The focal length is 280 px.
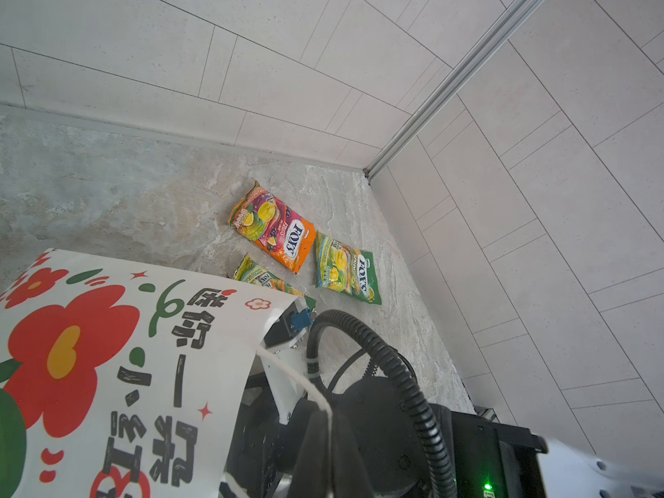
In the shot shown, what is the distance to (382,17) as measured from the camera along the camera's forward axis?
554mm

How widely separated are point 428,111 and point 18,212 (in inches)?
34.70

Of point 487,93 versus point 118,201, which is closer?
point 118,201

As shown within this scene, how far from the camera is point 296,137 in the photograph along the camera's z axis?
716 millimetres

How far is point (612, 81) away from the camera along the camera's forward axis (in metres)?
0.566

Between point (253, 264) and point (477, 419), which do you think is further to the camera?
point (253, 264)

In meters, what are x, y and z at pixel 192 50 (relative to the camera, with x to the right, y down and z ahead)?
(-0.228, -0.300, 0.461)

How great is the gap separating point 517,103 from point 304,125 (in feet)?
1.645

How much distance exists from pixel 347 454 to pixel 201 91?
23.91 inches

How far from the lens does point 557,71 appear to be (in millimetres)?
623

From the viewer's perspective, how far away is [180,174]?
19.84 inches

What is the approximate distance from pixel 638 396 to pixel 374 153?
813mm

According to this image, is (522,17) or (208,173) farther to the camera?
(522,17)

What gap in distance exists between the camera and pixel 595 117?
583 millimetres

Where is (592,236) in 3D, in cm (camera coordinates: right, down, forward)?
(53.7, -2.2, 58.7)

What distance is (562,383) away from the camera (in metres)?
0.627

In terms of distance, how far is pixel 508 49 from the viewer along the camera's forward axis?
68.6 cm
